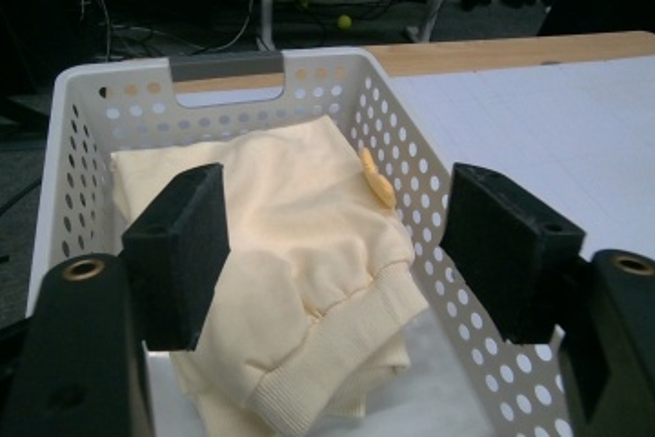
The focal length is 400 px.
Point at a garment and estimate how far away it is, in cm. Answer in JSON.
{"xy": [317, 301], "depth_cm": 19.5}
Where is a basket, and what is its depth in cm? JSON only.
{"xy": [122, 110], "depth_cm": 26.3}
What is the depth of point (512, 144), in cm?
37.8
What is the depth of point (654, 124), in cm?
43.1
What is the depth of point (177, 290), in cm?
7.8
